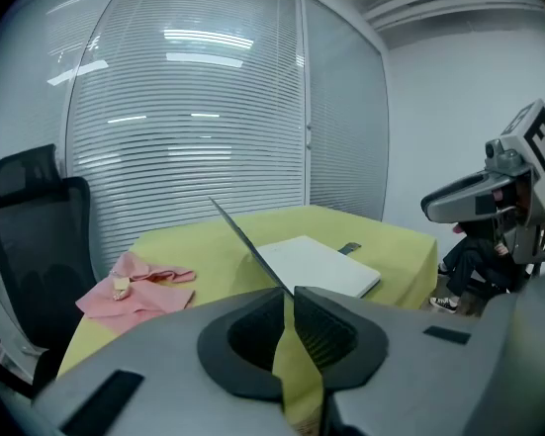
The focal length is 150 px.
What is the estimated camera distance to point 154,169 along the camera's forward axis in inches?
18.23

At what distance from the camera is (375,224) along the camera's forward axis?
44.8 cm

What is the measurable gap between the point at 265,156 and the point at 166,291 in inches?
24.05

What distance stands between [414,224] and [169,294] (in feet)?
5.89

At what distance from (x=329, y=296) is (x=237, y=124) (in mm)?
669

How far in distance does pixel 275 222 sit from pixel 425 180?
59.21 inches

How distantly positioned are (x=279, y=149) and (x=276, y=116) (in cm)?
16.3

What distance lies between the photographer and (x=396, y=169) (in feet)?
3.83

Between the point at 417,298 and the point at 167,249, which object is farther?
the point at 167,249

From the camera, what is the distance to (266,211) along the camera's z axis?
708 mm

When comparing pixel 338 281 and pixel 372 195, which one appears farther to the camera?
pixel 372 195

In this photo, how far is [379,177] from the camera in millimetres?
1177

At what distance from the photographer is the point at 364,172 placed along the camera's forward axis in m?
1.04

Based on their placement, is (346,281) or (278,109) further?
(278,109)

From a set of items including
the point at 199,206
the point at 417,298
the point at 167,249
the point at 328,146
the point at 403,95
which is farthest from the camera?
the point at 403,95

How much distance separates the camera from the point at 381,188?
4.038 feet

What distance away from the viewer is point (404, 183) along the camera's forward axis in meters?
1.13

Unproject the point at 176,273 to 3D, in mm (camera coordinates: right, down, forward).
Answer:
(-170, 97, 235)

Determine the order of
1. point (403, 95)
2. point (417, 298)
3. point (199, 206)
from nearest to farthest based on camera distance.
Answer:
point (417, 298)
point (199, 206)
point (403, 95)

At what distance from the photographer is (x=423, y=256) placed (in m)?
0.23

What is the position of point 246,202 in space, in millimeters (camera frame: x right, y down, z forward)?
(-114, -70, 655)

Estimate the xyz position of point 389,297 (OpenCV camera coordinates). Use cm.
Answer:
(16.6, 11.8, 16.5)

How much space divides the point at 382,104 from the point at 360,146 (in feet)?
2.22
